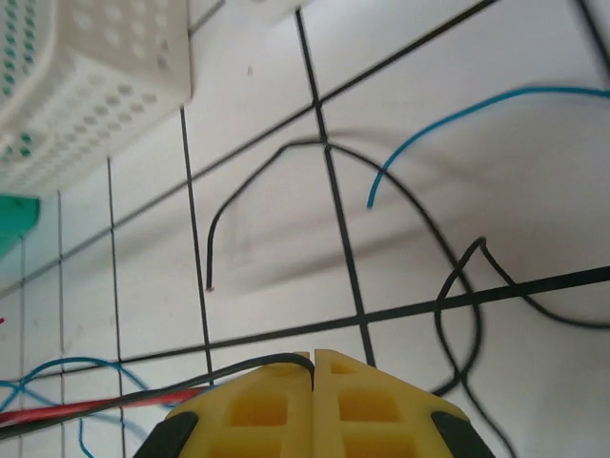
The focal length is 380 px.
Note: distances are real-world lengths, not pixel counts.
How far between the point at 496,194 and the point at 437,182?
2.0 centimetres

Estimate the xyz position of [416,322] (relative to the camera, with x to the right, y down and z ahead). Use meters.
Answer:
(0.041, 0.033, 0.139)

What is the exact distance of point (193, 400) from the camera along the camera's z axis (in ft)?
0.223

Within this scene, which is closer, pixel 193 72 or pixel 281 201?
pixel 281 201

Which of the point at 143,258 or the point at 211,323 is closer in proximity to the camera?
the point at 211,323

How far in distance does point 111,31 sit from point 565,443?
0.257 m

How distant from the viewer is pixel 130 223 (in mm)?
273

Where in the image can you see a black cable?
(250, 364)

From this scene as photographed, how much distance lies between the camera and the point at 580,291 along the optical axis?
0.110m

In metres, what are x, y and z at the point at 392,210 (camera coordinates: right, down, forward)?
(0.035, -0.009, 0.149)

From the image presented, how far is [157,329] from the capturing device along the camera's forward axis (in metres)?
0.240

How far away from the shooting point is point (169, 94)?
226 mm

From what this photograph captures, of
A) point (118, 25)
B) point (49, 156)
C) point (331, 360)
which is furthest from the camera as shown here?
point (49, 156)

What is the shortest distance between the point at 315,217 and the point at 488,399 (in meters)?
0.097

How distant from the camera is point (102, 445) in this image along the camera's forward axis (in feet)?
0.881

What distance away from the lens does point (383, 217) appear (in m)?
0.151

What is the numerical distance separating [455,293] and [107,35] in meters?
0.206

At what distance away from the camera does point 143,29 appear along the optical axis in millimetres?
212
